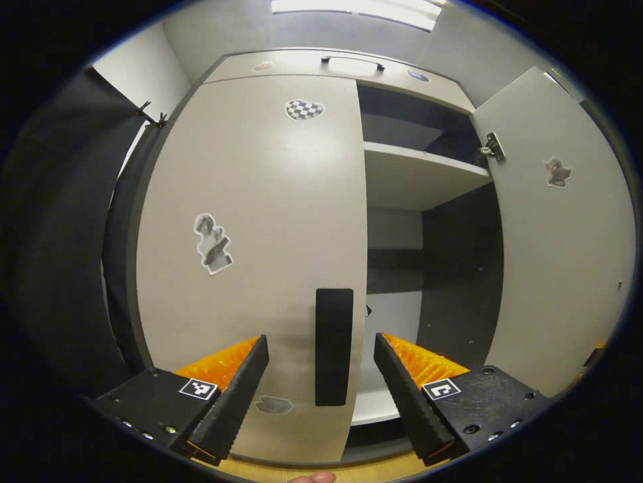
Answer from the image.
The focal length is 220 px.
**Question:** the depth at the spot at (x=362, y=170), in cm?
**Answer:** 20 cm.

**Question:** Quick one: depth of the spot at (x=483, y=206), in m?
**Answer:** 0.29 m.

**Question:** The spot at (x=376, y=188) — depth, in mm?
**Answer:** 364 mm.

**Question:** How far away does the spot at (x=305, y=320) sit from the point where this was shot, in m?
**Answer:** 0.18 m.

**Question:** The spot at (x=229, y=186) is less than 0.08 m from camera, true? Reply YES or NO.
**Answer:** NO.

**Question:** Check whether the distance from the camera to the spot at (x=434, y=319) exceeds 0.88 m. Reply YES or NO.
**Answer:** NO.

